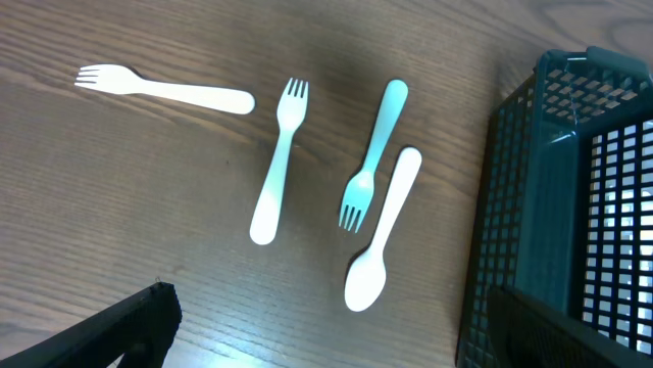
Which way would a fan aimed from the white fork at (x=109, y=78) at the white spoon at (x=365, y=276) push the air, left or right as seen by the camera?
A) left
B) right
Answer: B
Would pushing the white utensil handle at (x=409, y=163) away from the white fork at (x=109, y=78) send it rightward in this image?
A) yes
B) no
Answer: A
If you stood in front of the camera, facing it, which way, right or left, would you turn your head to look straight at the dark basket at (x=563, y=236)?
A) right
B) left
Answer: B
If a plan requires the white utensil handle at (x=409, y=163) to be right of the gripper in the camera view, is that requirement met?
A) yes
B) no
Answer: A
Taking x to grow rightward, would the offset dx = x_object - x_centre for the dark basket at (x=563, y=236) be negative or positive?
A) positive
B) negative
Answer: A
